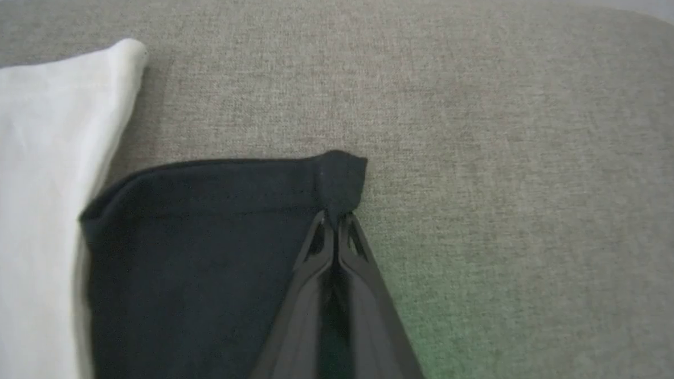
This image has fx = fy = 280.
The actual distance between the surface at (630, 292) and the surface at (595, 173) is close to 5.5cm.
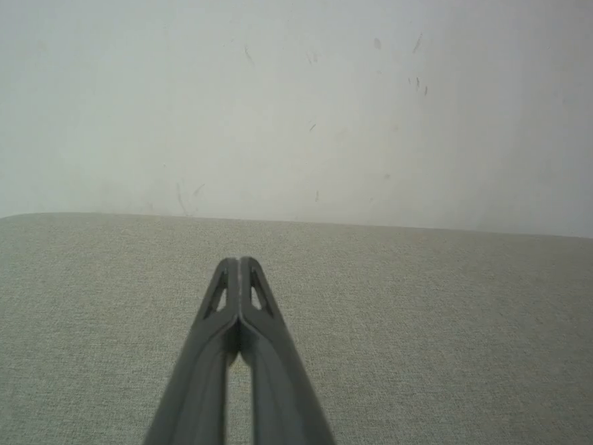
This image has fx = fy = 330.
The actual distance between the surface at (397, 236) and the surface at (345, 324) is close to 20.5cm.
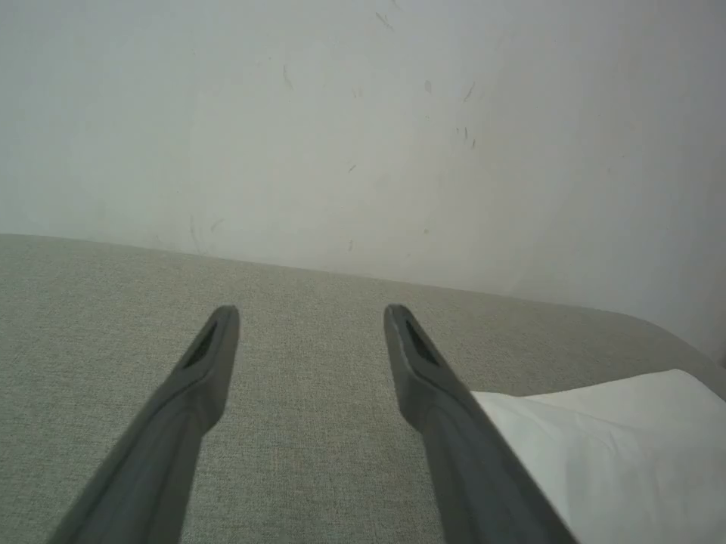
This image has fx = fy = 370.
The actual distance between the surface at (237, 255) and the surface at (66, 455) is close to 43.2cm.
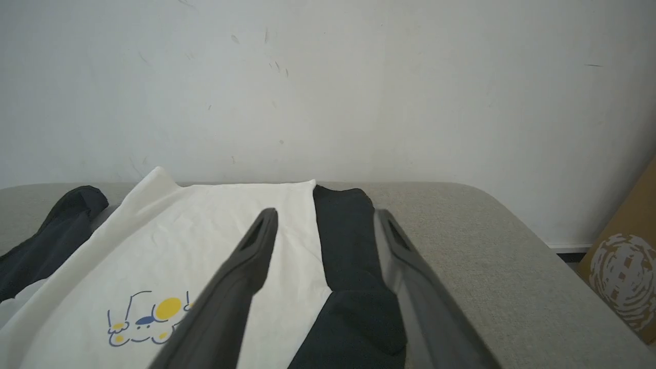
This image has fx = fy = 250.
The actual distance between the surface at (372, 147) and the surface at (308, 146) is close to 15.1cm.
